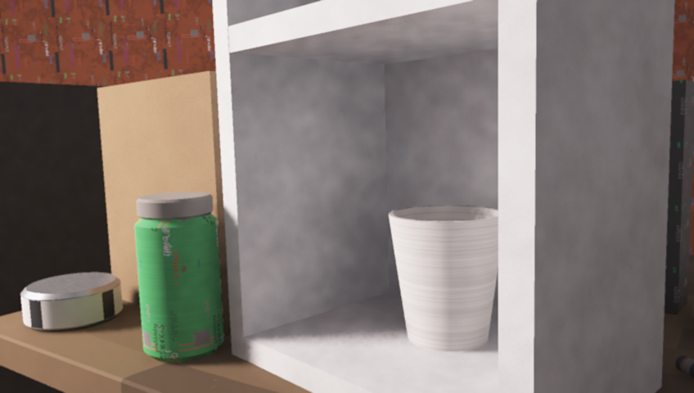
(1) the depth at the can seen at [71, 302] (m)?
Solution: 0.512 metres
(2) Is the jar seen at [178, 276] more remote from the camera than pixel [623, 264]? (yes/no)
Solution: Yes
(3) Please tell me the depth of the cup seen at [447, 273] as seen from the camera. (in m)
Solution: 0.385 metres
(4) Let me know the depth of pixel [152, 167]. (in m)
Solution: 0.543 metres
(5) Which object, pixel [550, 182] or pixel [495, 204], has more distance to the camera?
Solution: Pixel [495, 204]
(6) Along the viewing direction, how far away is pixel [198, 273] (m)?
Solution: 0.434 metres
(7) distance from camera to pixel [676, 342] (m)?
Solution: 0.450 metres
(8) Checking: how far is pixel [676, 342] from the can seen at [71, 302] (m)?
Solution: 0.499 metres
